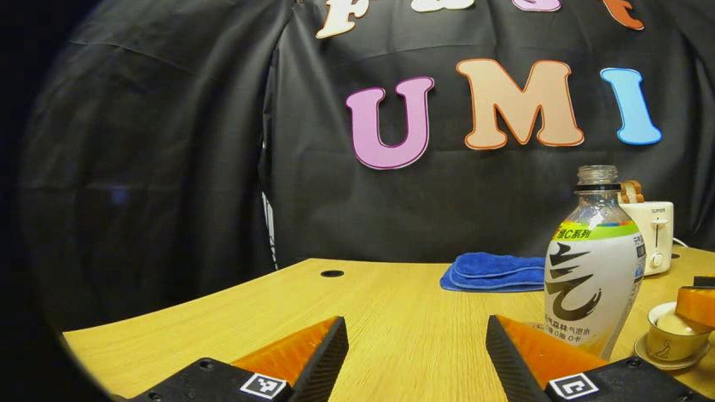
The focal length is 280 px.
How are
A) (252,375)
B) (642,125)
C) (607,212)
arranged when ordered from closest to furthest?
1. (252,375)
2. (607,212)
3. (642,125)

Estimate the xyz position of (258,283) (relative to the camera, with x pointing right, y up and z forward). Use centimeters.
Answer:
(-21.0, -18.8, 51.6)

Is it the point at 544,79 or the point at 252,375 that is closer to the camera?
the point at 252,375

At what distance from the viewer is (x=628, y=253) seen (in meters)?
0.082

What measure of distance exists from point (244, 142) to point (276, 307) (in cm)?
57.3

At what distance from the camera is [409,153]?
0.744m

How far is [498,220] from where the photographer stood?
2.077 ft

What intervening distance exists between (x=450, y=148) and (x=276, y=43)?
785 millimetres

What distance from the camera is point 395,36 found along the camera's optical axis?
78.7 centimetres

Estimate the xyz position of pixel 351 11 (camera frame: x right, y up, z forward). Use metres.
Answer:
(-0.083, 0.871, 0.870)

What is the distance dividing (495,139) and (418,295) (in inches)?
19.53

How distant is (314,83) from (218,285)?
76.6 centimetres

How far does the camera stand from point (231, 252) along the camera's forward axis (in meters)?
0.716

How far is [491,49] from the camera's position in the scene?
0.640 m

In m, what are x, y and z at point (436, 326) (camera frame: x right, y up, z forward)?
(0.091, -0.180, 0.299)

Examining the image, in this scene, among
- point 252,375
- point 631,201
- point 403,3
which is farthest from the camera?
point 403,3

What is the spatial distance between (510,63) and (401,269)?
72.5cm

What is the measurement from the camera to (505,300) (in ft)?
1.145

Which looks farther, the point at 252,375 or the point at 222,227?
the point at 222,227

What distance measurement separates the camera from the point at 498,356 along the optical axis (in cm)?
10.3

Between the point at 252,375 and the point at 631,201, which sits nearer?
the point at 252,375

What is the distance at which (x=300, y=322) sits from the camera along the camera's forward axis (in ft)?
1.101

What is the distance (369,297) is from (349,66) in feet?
2.694
